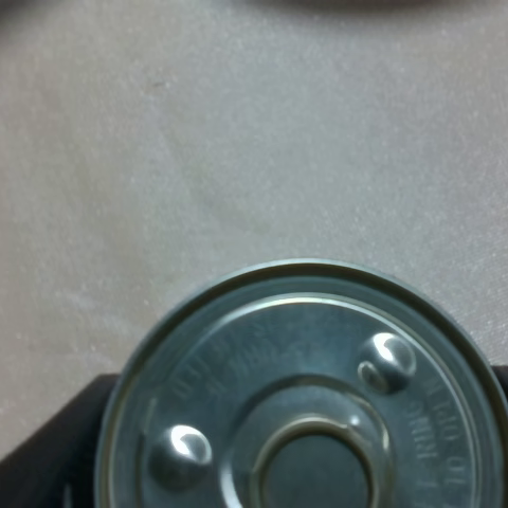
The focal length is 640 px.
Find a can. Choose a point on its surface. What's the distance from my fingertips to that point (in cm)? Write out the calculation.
Where the fingertips would meet: at (302, 421), depth ≈ 12.0 cm
Can: at (306, 383), depth ≈ 9.1 cm
Ahead = object depth - fingertip depth = 9.1 - 12.0 = -2.9 cm
Right of the fingertips ≈ -0.1 cm
Down from the fingertips ≈ -1.3 cm
Straight-line distance = √(ahead² + right² + down²) = √((-2.9)² + (-0.1)² + (-1.3)²) = 3.2 cm
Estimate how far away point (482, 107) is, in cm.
14.9
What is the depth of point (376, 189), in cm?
14.3
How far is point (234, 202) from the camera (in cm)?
14.0
